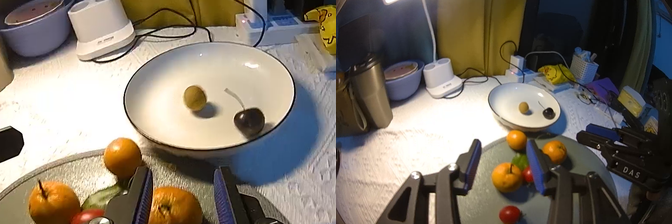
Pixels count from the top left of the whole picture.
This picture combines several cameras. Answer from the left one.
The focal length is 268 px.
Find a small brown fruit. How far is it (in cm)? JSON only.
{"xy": [194, 97], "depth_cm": 27.3}
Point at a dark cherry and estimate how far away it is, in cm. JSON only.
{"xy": [248, 121], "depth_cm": 23.1}
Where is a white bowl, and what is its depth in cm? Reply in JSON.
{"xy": [161, 81], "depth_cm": 31.8}
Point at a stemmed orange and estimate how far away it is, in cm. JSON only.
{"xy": [53, 205], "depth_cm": 17.2}
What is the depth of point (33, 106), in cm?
32.6
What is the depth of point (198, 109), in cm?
27.7
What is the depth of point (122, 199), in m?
0.09
